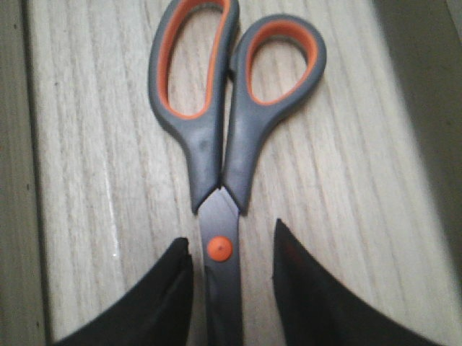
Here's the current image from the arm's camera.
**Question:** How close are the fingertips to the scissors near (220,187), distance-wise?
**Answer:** 4.0 centimetres.

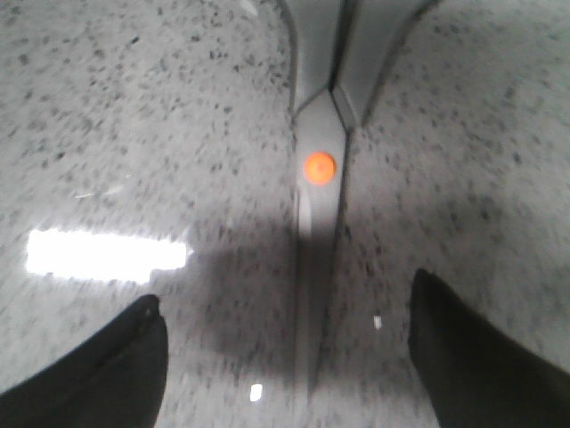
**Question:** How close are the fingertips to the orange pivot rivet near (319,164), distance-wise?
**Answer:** 5.0 centimetres.

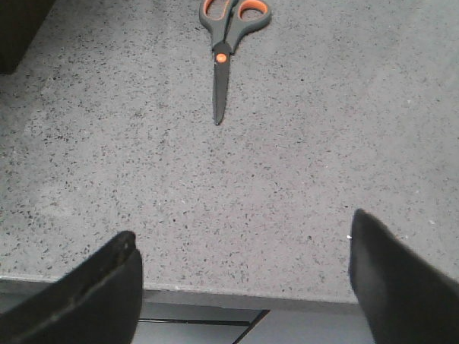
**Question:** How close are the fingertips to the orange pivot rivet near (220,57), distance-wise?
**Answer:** 29.2 centimetres.

